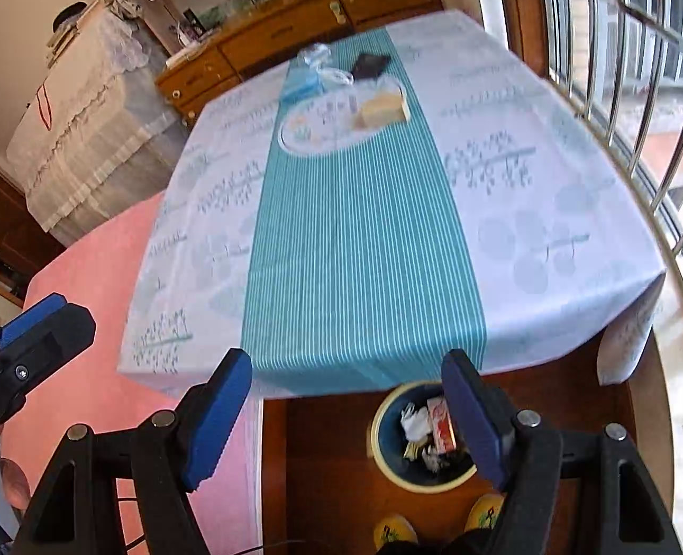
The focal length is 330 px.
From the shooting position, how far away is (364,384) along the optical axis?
0.305m

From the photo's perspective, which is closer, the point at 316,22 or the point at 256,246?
the point at 256,246

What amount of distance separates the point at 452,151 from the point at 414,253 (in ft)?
0.440

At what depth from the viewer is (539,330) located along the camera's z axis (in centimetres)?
22.6

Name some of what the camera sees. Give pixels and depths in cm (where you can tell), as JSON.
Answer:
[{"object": "blue face mask", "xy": [301, 84], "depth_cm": 46.7}, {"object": "round waste bin", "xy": [423, 441], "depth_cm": 68.8}, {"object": "tan box", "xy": [383, 111], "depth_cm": 36.5}, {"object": "clear plastic wrapper", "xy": [316, 55]}, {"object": "dark packet", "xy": [370, 65], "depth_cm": 46.0}]

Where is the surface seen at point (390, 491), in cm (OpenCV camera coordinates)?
(13.2, 59.4, 75.2)

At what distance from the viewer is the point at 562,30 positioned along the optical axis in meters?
0.577

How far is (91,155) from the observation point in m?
1.219

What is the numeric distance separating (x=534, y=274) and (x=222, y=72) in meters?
1.324

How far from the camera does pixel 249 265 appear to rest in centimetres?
36.3

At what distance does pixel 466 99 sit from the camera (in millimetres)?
355

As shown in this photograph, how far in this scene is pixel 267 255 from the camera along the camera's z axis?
0.359 m

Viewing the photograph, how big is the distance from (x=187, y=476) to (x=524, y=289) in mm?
256

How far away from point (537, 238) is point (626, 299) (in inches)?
4.04

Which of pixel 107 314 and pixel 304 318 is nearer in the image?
pixel 304 318

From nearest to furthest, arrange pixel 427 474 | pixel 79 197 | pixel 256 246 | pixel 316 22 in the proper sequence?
pixel 256 246
pixel 427 474
pixel 316 22
pixel 79 197

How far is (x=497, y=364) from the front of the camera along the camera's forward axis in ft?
0.885

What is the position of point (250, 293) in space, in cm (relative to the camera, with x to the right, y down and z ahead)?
(-9.8, 1.8, 34.4)
